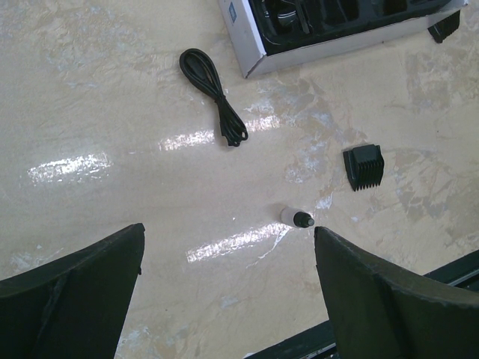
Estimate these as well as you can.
Is nudging the square black comb guard to the right in the camera frame the way to close the gap between it and the gripper? -> no
If someone wants the gripper to touch the square black comb guard, which way, right or left, should they move it in the camera's view? -> right
